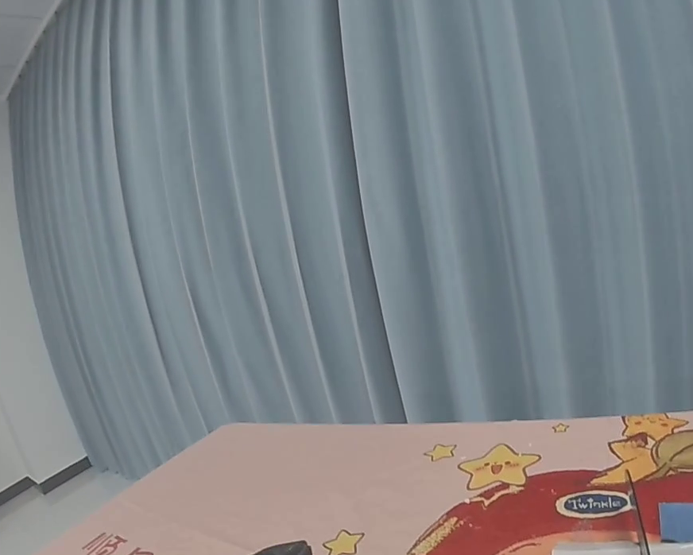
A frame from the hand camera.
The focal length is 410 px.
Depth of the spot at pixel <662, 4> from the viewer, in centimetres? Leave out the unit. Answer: 60.2
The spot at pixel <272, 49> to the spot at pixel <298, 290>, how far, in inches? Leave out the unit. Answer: 27.2
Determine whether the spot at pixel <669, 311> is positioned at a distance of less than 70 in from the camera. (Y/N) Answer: Y
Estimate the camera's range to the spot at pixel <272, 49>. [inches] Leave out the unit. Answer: 46.7
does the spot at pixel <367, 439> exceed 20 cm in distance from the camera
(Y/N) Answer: Y
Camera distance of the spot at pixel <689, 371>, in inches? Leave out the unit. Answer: 25.4
